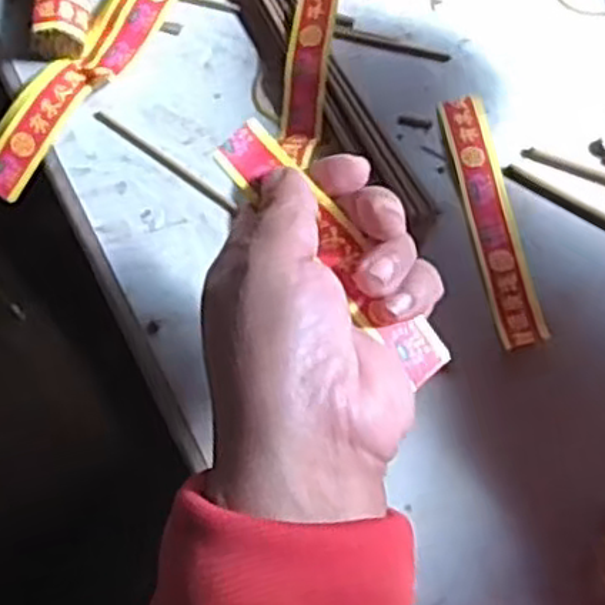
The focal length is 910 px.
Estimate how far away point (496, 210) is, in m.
0.41
